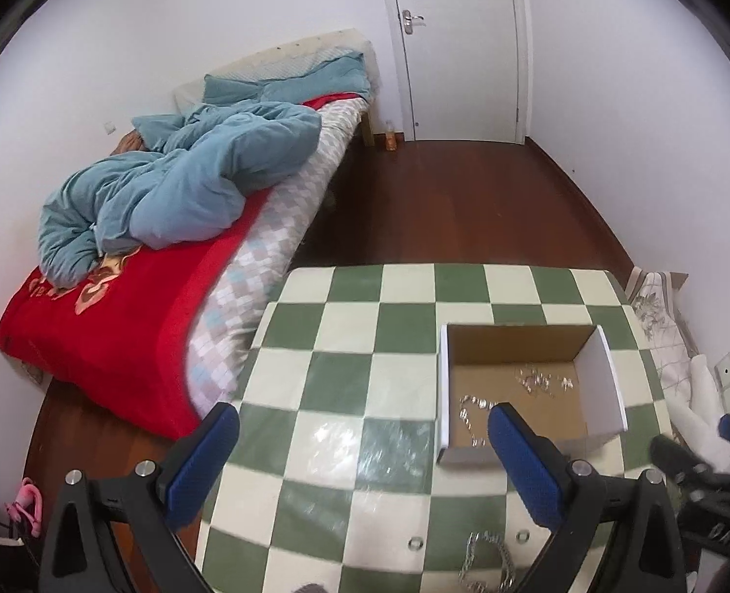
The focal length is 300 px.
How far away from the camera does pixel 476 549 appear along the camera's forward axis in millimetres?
187

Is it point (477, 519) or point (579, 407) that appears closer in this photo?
point (477, 519)

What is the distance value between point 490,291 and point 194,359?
0.425 meters

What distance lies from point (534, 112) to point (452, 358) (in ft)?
7.283

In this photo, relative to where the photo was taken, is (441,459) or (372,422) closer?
(441,459)

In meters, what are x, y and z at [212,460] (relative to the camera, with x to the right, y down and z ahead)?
(-0.048, 0.051, 0.075)

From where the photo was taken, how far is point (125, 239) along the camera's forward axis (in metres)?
0.570

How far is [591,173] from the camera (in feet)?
3.613

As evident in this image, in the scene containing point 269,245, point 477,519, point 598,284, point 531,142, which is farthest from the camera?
point 531,142

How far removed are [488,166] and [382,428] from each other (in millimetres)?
1825

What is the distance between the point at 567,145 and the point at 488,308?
164.7cm

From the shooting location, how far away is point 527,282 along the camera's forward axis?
39.4 centimetres

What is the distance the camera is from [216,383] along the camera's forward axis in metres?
0.365

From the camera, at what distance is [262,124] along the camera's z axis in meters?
0.471

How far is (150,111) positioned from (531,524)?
286.4cm

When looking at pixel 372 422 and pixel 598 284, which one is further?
pixel 598 284

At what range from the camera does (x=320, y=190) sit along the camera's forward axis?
0.759 meters

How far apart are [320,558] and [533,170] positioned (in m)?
2.094

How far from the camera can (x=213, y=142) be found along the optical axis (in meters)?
0.427

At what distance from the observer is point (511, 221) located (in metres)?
1.232

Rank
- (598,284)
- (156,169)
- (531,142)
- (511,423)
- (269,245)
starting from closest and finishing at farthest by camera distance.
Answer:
(511,423)
(598,284)
(269,245)
(156,169)
(531,142)

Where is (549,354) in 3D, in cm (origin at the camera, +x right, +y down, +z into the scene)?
(21.2, 6.3, 29.3)

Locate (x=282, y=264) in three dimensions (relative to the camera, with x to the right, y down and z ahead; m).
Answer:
(-0.156, -0.061, 0.550)
